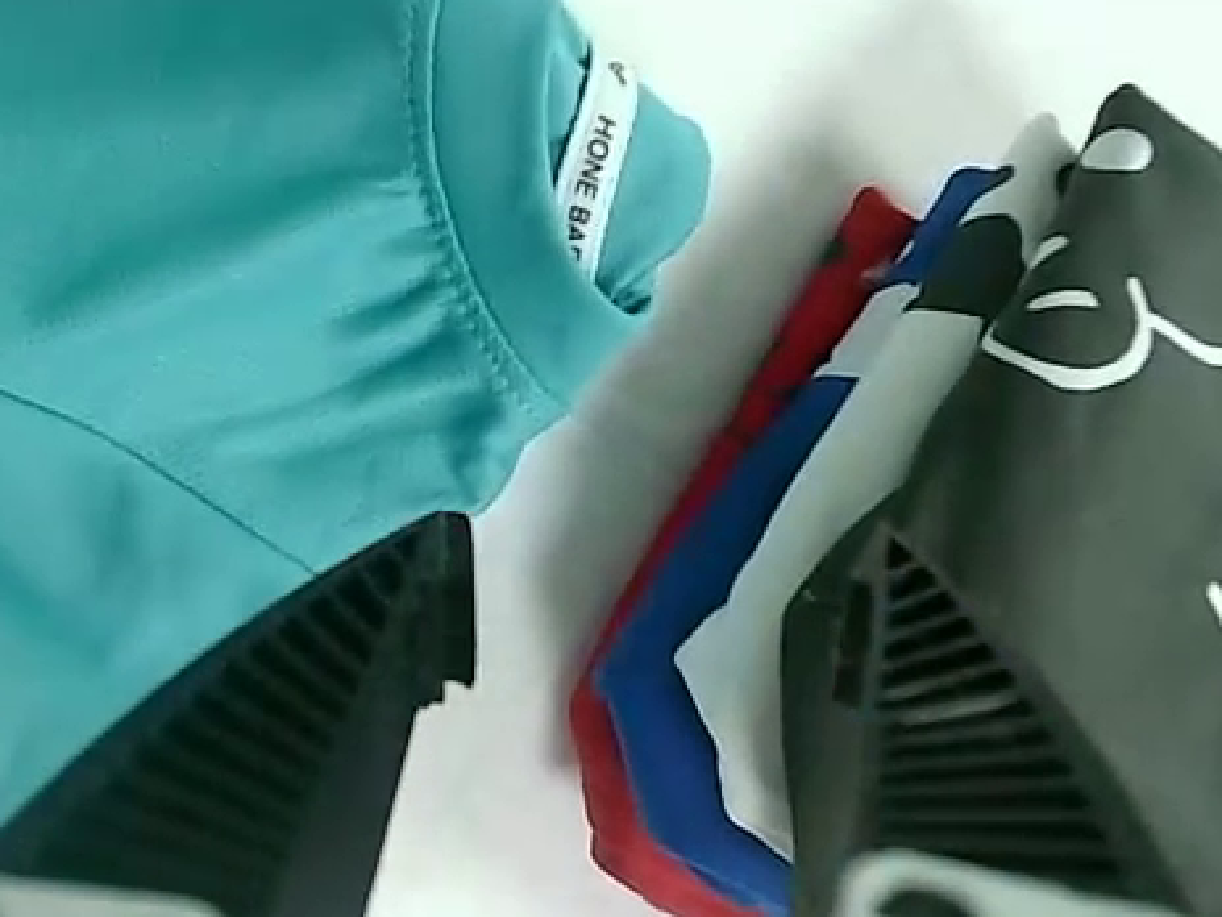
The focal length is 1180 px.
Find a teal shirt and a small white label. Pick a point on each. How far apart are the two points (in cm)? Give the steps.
Teal shirt: at (127, 267), depth: about 20.2 cm
Small white label: at (588, 175), depth: about 20.9 cm
Gap across the image: about 8.0 cm
Depth gap = 20.9 - 20.2 = 0.7 cm
Straight-line distance = sqrt(gap across the image^2 + depth gap^2) = sqrt(8.0^2 + 0.7^2) = 8.0 cm
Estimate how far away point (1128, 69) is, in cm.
26.2
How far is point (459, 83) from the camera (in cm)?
20.5
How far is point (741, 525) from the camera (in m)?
0.21
